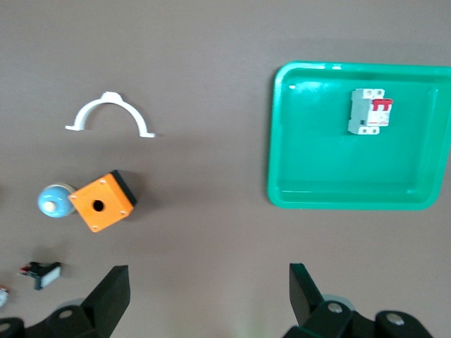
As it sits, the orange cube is 6.5cm tall.
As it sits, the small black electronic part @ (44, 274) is 4.9cm tall.
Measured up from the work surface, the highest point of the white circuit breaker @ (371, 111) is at 7.1cm.
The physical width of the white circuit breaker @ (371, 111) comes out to 6.2cm.
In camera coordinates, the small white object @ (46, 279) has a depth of 52.5cm.
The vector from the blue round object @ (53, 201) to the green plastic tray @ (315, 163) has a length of 48.7cm.
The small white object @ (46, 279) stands 4.7cm high.
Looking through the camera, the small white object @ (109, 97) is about 47.2cm away.
